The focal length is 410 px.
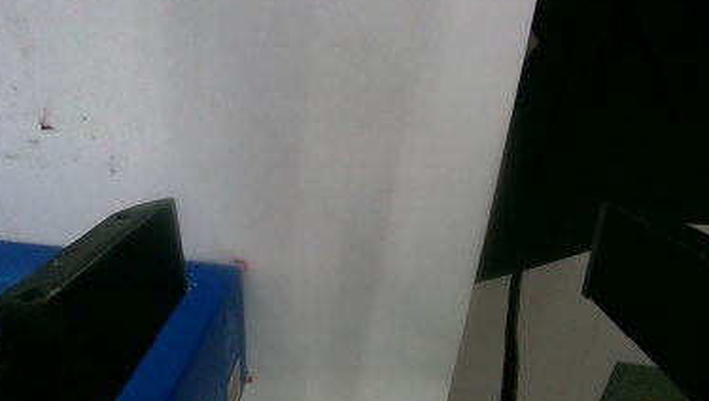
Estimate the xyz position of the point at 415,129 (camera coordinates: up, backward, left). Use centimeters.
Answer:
(3.8, -22.3, -3.2)

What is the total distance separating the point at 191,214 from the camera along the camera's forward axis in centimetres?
24.5

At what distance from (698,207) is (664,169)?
55 millimetres

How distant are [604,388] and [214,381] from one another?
4.028ft

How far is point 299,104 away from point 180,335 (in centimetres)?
13.1

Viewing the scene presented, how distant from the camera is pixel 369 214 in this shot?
0.242 meters

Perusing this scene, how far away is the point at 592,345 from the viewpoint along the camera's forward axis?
3.450 feet

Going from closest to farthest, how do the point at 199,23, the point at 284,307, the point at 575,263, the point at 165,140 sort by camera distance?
the point at 199,23 < the point at 165,140 < the point at 284,307 < the point at 575,263

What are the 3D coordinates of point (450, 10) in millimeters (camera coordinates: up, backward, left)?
(93, -202, -47)

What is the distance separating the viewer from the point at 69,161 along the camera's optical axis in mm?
234

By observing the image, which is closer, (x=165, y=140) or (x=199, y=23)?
(x=199, y=23)

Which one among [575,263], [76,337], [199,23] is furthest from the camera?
[575,263]

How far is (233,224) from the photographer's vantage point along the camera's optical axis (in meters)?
0.246

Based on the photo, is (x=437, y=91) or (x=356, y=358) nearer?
(x=437, y=91)

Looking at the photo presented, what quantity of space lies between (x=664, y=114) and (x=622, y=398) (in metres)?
1.099

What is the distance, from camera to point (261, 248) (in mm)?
252

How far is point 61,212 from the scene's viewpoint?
24.6cm

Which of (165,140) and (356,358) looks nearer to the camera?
(165,140)

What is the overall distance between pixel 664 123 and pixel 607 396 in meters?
1.071

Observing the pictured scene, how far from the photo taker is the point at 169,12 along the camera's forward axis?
20.4cm

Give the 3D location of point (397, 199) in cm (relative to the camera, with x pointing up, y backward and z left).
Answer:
(0.1, -23.8, -2.5)

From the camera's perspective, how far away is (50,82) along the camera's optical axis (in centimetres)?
21.8

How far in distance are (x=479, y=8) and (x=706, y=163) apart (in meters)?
0.278
